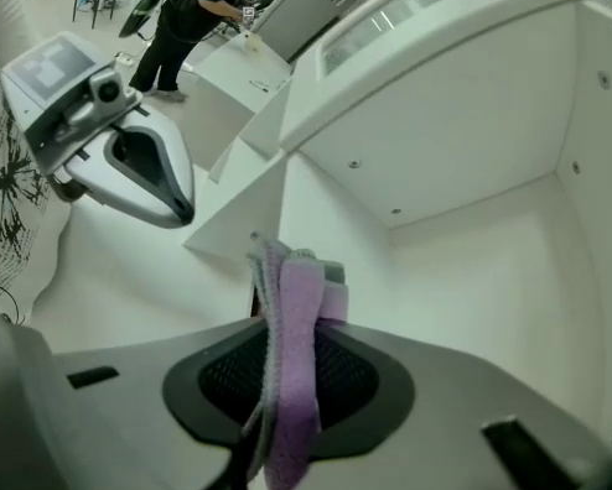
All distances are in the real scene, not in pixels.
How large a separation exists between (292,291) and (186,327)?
0.551m

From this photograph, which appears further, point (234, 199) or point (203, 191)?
point (203, 191)

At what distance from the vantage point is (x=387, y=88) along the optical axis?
0.113 metres

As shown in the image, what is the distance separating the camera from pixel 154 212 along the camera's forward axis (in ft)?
0.338

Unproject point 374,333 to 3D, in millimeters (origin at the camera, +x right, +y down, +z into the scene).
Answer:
(33, 42, 83)

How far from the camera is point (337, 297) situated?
0.116m

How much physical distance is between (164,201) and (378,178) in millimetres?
221

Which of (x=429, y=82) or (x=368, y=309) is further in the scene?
(x=368, y=309)

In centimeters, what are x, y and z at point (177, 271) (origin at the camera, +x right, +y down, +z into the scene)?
(-38.1, 8.7, 48.7)

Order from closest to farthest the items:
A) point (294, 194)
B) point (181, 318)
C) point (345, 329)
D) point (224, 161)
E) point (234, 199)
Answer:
point (345, 329)
point (294, 194)
point (234, 199)
point (181, 318)
point (224, 161)

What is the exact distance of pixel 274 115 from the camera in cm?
38.5

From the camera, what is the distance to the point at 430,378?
4.8cm

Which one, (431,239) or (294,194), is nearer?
(294,194)

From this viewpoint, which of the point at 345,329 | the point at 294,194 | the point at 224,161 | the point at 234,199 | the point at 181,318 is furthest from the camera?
the point at 224,161

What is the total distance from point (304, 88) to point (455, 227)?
0.985ft

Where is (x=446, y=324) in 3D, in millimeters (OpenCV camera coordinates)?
(205, 119, 233)

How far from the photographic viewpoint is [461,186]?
0.688 ft

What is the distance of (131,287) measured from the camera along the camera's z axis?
0.384m

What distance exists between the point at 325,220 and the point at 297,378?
136 millimetres

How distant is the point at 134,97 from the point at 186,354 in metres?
0.204

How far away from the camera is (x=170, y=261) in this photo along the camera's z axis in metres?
0.475

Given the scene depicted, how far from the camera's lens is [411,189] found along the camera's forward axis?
22.7cm

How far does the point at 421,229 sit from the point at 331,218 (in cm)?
19.9
